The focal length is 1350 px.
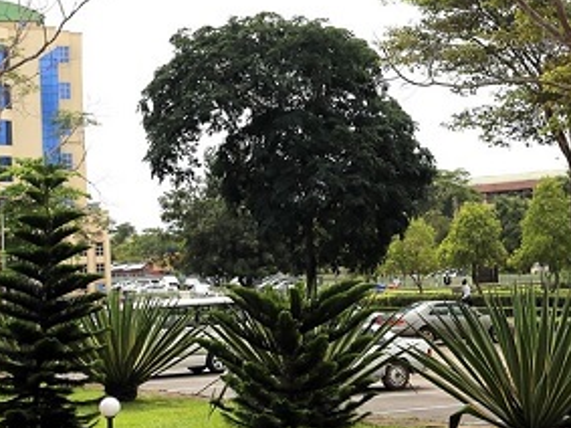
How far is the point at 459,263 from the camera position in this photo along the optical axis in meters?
61.4

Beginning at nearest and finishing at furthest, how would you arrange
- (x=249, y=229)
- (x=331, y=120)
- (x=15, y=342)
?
1. (x=15, y=342)
2. (x=331, y=120)
3. (x=249, y=229)

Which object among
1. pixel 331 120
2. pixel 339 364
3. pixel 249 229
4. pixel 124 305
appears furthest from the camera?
pixel 249 229

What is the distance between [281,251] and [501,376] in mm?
42004

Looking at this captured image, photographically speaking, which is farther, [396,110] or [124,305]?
[396,110]

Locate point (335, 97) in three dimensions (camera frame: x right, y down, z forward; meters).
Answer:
(1.77, -4.06, 47.29)

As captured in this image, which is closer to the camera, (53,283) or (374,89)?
(53,283)

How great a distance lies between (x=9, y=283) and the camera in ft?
52.3

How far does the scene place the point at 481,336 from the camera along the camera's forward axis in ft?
39.4

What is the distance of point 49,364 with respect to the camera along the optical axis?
15953 millimetres

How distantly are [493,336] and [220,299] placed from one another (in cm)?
1872

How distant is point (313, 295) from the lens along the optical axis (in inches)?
539

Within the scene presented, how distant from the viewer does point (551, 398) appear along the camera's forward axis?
12.1m

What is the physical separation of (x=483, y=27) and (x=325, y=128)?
452 inches

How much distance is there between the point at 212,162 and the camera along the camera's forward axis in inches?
1899

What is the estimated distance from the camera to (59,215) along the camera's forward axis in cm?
1595

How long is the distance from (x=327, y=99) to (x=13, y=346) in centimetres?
3170

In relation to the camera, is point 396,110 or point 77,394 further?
point 396,110

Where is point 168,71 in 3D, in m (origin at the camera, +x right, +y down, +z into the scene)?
(-4.14, -5.05, 48.36)

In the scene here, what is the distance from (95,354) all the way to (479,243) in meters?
42.3

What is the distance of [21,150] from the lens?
7490 centimetres

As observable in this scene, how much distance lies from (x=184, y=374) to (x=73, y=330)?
12.4 metres

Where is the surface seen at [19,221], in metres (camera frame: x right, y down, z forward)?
(-3.09, 0.08, 15.98)
